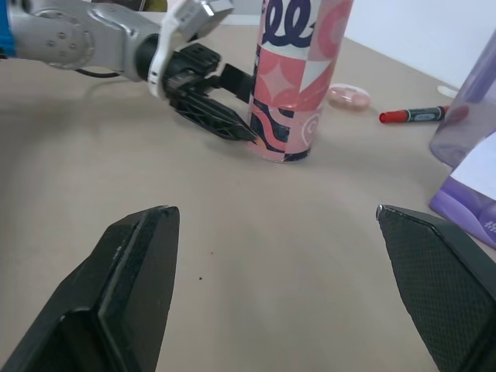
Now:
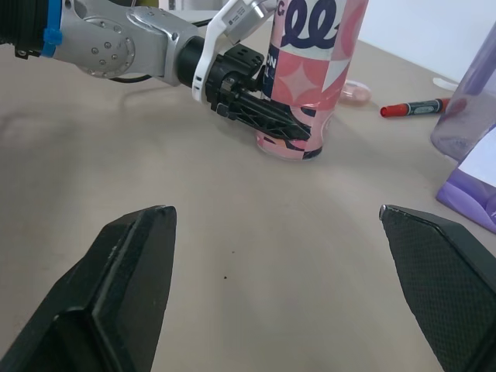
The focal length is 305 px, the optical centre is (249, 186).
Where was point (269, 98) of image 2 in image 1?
[252, 96]
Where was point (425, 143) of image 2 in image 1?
[423, 151]
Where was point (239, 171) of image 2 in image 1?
[216, 174]
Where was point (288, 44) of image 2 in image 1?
[267, 41]
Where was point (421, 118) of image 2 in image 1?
[421, 125]
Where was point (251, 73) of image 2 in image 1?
moved
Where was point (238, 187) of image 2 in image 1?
[212, 190]
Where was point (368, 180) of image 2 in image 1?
[354, 186]
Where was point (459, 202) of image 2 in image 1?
[451, 212]
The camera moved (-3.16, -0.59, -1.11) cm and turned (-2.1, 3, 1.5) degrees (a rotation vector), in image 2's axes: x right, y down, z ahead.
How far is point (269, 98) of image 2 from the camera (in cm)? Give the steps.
Same point in image 1: (252, 96)
Lens distortion: small
Corrected for the turn = (252, 96) rotated by (2.1, -3, -1.5) degrees = (233, 84)
Parallax in x = 233 - 269 = -36 px
Pixels from centre = 233 - 249 = -16 px
Depth = (focal length × move right - pixels from centre × move ahead) / parallax = (305 × (-3.16) - (-16) × (-1.11)) / (-36) = (-963.8 - 17.76) / (-36) = -981.56 / (-36) = 27.3 cm
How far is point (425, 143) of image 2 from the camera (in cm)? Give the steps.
Same point in image 1: (423, 151)
Lens distortion: small
Corrected for the turn = (423, 151) rotated by (2.1, -3, -1.5) degrees = (402, 137)
Parallax in x = 402 - 425 = -23 px
Pixels from centre = 402 - 249 = 153 px
Depth = (focal length × move right - pixels from centre × move ahead) / parallax = (305 × (-3.16) - 153 × (-1.11)) / (-23) = (-963.8 - (-169.83)) / (-23) = -793.97 / (-23) = 34.5 cm
